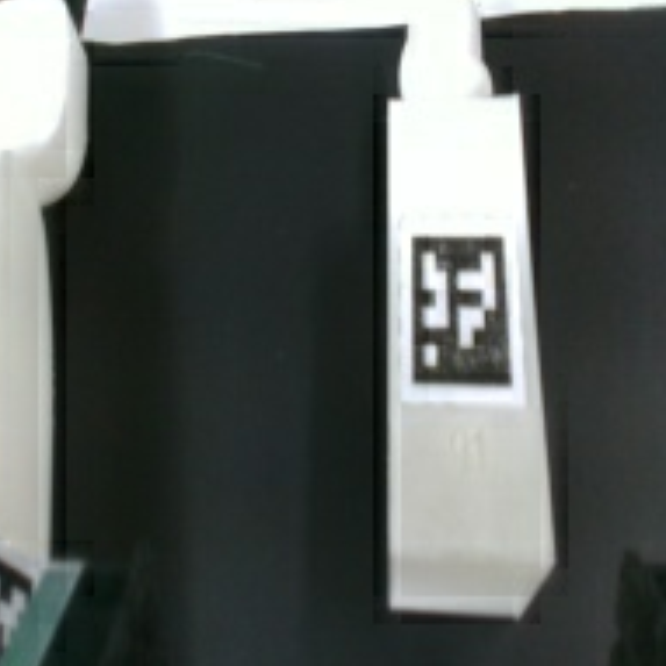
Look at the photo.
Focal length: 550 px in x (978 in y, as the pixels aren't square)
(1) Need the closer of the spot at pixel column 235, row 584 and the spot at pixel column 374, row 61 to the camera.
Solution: spot at pixel column 235, row 584
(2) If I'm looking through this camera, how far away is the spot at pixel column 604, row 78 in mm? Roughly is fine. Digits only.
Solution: 163
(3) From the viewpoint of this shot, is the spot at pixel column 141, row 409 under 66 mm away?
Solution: no
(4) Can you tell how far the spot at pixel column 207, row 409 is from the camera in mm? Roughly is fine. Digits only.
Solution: 148
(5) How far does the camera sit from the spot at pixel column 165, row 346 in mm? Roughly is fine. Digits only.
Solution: 154
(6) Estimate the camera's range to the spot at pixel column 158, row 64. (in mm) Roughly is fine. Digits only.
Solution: 180
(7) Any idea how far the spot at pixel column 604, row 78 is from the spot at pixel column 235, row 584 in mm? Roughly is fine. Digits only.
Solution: 133
